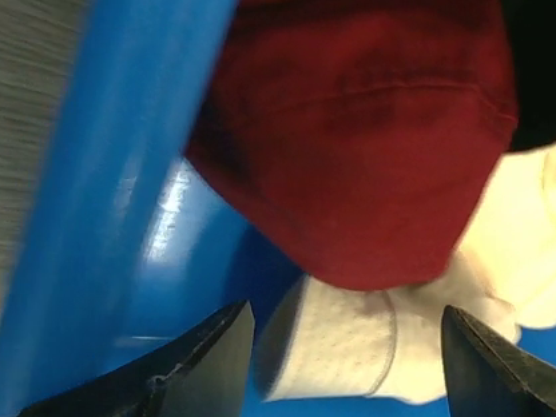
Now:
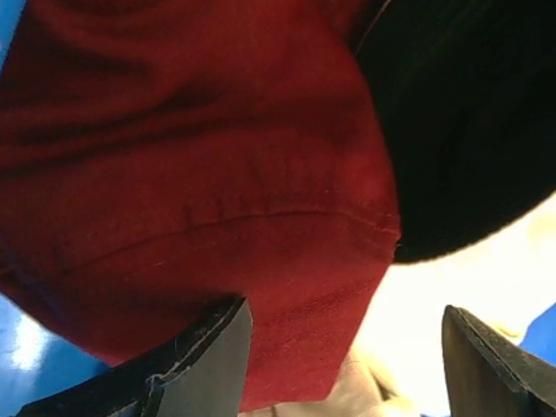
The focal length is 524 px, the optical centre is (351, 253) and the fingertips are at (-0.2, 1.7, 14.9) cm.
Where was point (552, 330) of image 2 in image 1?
out of view
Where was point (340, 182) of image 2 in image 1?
[469, 61]
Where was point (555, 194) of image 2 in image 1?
out of view
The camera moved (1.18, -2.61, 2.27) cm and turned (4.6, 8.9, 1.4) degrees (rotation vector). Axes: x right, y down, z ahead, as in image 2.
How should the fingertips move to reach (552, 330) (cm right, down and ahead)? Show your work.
Same point in image 1: out of view, so can't triangulate
Estimated depth ≈ 35.5 cm
Right of the camera = (x - centre x) × depth / focal length = (552 - 351) × 35.5 / 524 = 13.6 cm
Down from the camera = (y - centre y) × depth / focal length = (330 - 253) × 35.5 / 524 = 5.2 cm
Offset = (right, down, depth) - fingertips = (13.6, 5.2, 35.5) - (-0.2, 1.7, 14.9) = (13.8, 3.5, 20.6) cm
Between the fingers? no
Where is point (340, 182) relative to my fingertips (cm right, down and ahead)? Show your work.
Same point in image 1: (469, 61)
Lens distortion: small
Corrected for the turn = (469, 61) rotated by (-4.6, -8.9, -1.4) degrees = (380, 109)
Shift in y = 109 - 182 = -73 px
Pixels from centre = 109 - 253 = -144 px
Depth = (focal length × move down - pixels from centre × move ahead) / shift = (524 × (-2.61) - (-144) × 2.27) / (-73) = (-1367.64 - (-326.88)) / (-73) = -1040.76 / (-73) = 14.3 cm
Right of the camera = (x - centre x) × depth / focal length = (340 - 351) × 14.3 / 524 = -0.3 cm
Down from the camera = (y - centre y) × depth / focal length = (182 - 253) × 14.3 / 524 = -1.9 cm
Offset = (right, down, depth) - fingertips = (-0.3, -1.9, 14.3) - (-0.2, 1.7, 14.9) = (-0.1, -3.6, -0.6) cm
Between the fingers? no
